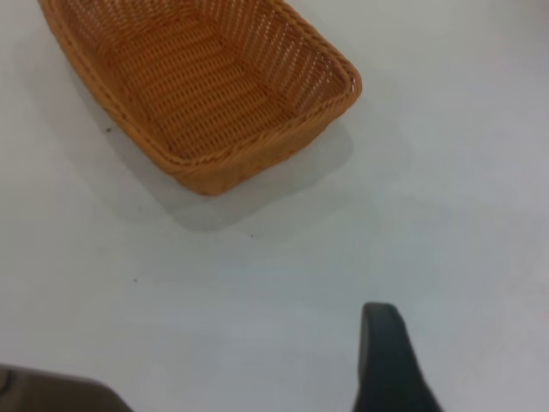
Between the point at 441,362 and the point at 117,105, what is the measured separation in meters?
0.336

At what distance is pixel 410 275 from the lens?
1.520 feet

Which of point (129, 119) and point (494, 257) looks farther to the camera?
point (494, 257)

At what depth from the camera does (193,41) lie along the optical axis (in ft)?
1.933

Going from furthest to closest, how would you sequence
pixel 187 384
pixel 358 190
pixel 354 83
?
pixel 358 190, pixel 354 83, pixel 187 384

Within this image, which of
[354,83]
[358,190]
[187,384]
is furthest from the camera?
[358,190]

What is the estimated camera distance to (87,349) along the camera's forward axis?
420 millimetres

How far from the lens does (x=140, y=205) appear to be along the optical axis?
489mm

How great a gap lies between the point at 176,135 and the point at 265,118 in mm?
93

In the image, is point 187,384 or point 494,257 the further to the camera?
point 494,257

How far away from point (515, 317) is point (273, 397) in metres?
0.217

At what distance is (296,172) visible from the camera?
0.515 m

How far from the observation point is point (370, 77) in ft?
1.916

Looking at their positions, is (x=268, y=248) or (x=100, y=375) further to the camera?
(x=268, y=248)

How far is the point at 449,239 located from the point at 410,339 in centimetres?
10.7

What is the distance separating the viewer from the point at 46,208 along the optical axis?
0.484 m

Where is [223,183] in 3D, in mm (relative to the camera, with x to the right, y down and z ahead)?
(-41, -24, 463)

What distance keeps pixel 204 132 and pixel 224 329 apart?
20.2cm

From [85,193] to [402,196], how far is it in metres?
0.302

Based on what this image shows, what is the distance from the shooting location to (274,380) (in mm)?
413

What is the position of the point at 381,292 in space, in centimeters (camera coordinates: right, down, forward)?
(9.7, 7.1, 45.4)

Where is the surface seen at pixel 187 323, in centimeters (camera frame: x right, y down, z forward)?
(-6.8, 9.4, 43.3)

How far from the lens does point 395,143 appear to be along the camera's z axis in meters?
0.538
